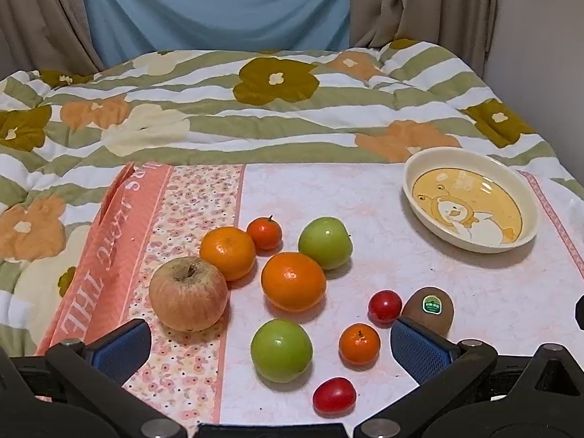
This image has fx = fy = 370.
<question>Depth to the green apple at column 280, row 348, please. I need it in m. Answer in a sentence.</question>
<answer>The green apple at column 280, row 348 lies at roughly 0.29 m from the camera.</answer>
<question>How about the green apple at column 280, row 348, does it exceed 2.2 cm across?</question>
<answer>yes</answer>
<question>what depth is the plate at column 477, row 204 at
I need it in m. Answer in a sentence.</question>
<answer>The estimated depth of the plate at column 477, row 204 from the camera is 0.45 m.</answer>
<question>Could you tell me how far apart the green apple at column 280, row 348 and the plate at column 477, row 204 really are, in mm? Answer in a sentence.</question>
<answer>The 3D distance between the green apple at column 280, row 348 and the plate at column 477, row 204 comes to 343 mm.</answer>
